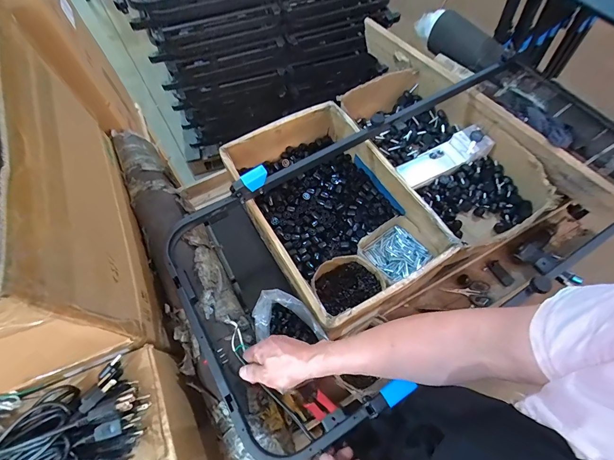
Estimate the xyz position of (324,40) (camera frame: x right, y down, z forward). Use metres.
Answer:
(0.119, -1.307, 2.266)

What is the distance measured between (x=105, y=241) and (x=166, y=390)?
261mm

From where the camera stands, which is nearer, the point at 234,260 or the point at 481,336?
the point at 481,336

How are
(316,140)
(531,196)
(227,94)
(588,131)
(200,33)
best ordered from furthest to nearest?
(227,94) → (200,33) → (316,140) → (531,196) → (588,131)

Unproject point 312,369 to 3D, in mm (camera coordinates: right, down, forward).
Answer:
(8, 205, 484)

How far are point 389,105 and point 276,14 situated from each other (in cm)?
64.7

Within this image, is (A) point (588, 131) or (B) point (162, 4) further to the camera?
(B) point (162, 4)

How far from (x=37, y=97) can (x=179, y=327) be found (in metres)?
0.446

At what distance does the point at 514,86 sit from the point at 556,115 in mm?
179

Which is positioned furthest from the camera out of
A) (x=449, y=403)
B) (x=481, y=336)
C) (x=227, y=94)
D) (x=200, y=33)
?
(x=227, y=94)

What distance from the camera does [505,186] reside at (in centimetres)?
89.5

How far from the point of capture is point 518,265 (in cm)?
88.0

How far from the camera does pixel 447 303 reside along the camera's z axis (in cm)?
84.0

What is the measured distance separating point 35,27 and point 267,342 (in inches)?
28.00

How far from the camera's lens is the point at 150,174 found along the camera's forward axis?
78.8 centimetres

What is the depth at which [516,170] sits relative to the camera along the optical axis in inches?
34.12

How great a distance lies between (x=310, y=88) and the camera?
5.462ft

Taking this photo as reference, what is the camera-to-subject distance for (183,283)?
0.620 meters

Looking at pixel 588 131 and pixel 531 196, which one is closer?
pixel 588 131

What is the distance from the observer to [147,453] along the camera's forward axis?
1.608 ft

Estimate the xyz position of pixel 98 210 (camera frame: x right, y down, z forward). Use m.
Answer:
(-0.355, -0.033, 0.559)

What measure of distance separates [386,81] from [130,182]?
31.45 inches

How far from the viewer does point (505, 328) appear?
1.233 ft
